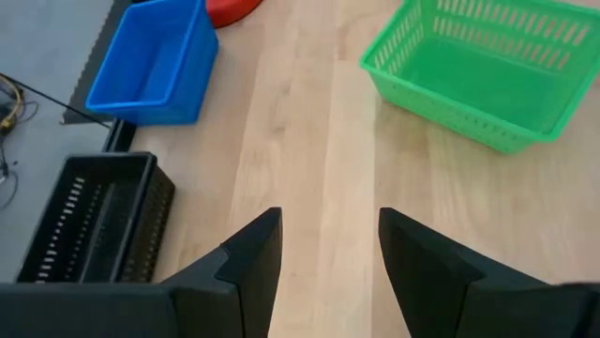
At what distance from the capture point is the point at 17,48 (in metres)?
2.250

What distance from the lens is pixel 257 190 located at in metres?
0.304

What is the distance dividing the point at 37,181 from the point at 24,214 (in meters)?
0.186

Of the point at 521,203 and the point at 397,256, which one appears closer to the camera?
the point at 397,256

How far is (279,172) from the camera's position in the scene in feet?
0.998

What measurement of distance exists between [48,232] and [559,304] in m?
0.379

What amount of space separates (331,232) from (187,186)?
0.552 ft

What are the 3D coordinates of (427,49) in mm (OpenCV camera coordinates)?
(128, -125, 307)

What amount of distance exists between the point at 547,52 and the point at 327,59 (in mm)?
199

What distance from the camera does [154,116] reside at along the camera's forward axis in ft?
1.133

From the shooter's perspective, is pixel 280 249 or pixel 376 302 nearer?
pixel 280 249

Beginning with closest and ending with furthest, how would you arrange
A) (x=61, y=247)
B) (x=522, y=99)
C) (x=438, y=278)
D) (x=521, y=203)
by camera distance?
(x=438, y=278) < (x=521, y=203) < (x=522, y=99) < (x=61, y=247)

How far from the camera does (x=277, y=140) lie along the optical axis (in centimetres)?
31.9

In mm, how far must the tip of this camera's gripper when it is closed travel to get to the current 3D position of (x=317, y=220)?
167

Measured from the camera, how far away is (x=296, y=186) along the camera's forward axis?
29.3cm

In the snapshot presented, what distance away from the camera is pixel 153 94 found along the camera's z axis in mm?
392

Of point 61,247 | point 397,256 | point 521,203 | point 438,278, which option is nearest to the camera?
point 438,278

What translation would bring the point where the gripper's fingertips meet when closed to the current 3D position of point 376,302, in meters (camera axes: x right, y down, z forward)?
(0.047, 0.083, 0.126)

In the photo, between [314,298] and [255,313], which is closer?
[255,313]

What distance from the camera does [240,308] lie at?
62 mm

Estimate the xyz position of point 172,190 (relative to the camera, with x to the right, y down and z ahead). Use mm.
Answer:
(-139, 19, 323)

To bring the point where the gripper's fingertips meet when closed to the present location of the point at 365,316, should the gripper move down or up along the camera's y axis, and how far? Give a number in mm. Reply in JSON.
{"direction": "down", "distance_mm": 93}

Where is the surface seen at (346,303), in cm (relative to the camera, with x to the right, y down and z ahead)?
(3.5, 10.5, 24.2)

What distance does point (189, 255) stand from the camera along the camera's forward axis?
0.978 ft

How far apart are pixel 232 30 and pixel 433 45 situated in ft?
0.839

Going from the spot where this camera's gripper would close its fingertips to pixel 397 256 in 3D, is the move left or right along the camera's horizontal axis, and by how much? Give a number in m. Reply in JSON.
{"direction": "right", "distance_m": 0.018}

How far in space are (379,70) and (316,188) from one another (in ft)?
0.383
